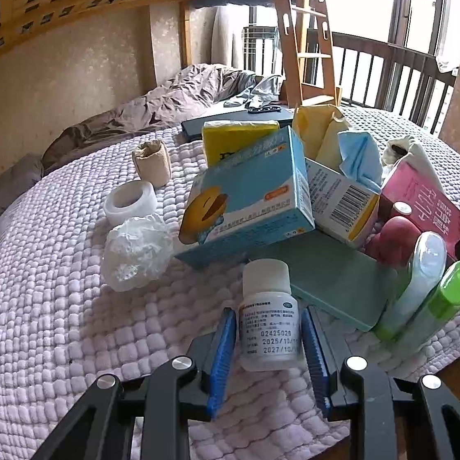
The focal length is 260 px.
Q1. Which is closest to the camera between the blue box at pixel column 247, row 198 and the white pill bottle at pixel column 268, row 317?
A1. The white pill bottle

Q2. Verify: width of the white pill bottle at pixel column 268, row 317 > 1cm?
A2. Yes

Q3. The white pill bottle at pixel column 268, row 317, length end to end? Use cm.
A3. ~5cm

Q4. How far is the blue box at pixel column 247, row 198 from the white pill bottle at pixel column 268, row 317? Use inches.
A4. ~3in

